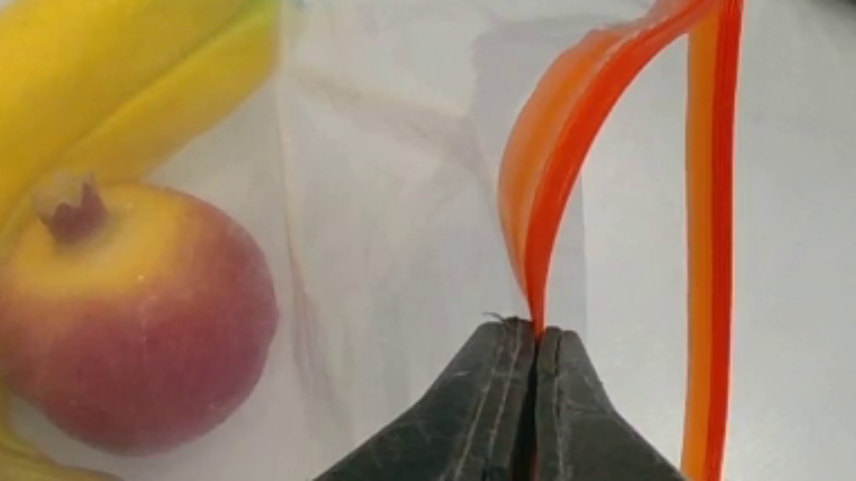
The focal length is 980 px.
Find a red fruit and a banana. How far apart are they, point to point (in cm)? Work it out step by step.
Red fruit: pixel (129, 293), depth ≈ 24.8 cm
Banana: pixel (21, 100), depth ≈ 24.3 cm
Offset in the image plane ≈ 5.5 cm
Depth offset = 24.8 - 24.3 = 0.5 cm
Distance = sqrt(offset in the image plane^2 + depth offset^2) = sqrt(5.5^2 + 0.5^2) = 5.5 cm
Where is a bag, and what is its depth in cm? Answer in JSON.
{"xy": [48, 185], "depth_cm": 25.0}
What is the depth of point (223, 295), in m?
0.263
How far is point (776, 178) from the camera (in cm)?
48.5
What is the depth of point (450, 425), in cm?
10.2
